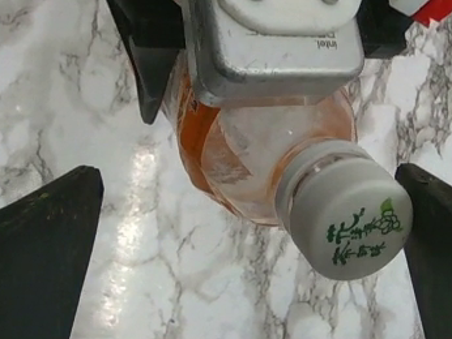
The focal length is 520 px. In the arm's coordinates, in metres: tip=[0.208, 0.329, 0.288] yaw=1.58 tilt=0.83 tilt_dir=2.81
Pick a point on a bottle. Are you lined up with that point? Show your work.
Bottle: pixel (284, 164)
Where the gripper would land if lowered vertically: (242, 175)
Gap right in the image ≈ 0.008 m
Gap up in the image ≈ 0.006 m
Image right, in the arm's axes = (cos(yaw), sin(yaw)) = (cos(1.58), sin(1.58)) = (-0.009, 1.000)
Image up, in the arm's axes = (-sin(yaw), cos(yaw)) = (-1.000, -0.009)
Move = gap right · image right + gap up · image up = 0.008 · (-0.009, 1.000) + 0.006 · (-1.000, -0.009) = (-0.006, 0.008) m
Goal = tip + move = (0.208, 0.329) + (-0.006, 0.008) = (0.202, 0.337) m
Distance to move = √((-0.006)² + 0.008²) = 0.010 m
Lined up (within 0.02 m)? 0.010 < 0.02, so yes
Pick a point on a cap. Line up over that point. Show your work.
Cap: pixel (348, 221)
Where the gripper would land if lowered vertically: (242, 175)
Gap right in the image ≈ 0.016 m
Gap up in the image ≈ -0.004 m
Image right, in the arm's axes = (cos(yaw), sin(yaw)) = (cos(1.58), sin(1.58)) = (-0.009, 1.000)
Image up, in the arm's axes = (-sin(yaw), cos(yaw)) = (-1.000, -0.009)
Move = gap right · image right + gap up · image up = 0.016 · (-0.009, 1.000) + (-0.004) · (-1.000, -0.009) = (0.004, 0.016) m
Goal = tip + move = (0.208, 0.329) + (0.004, 0.016) = (0.212, 0.345) m
Distance to move = √(0.004² + 0.016²) = 0.016 m
Lined up before moving (within 0.02 m)? 0.016 < 0.02, so yes
